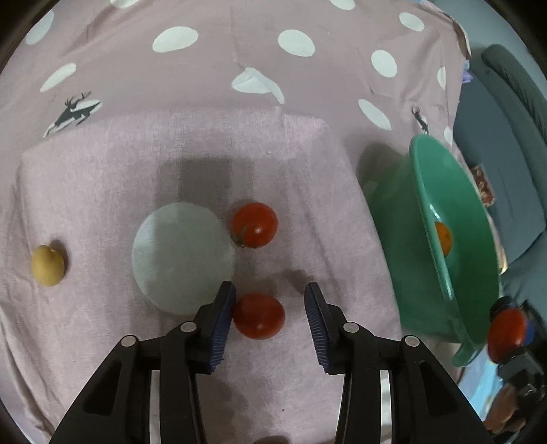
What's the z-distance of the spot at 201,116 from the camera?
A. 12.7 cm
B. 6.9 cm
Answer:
A
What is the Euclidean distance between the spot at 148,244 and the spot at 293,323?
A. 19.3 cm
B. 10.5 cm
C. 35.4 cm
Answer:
B
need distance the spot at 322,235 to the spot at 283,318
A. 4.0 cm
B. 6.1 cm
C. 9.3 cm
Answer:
B
